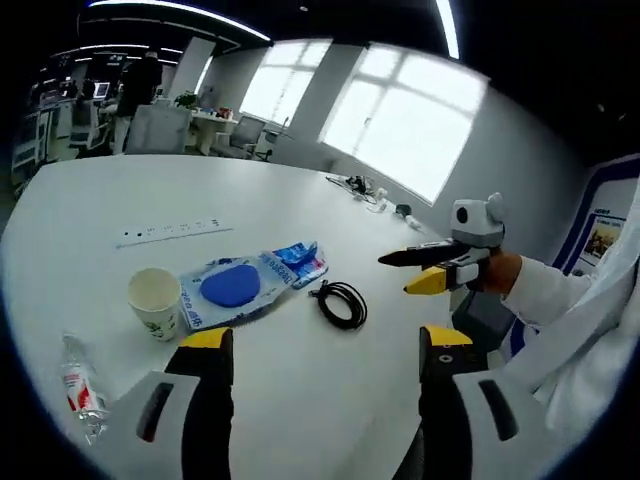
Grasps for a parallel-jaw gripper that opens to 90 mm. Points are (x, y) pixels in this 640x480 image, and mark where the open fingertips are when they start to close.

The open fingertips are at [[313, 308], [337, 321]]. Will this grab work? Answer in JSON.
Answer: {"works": false, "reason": "finger_hits_object"}

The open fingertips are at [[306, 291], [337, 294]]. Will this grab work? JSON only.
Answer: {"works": false, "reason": "finger_hits_object"}

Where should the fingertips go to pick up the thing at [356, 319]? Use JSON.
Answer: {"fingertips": [[311, 281], [334, 304]]}

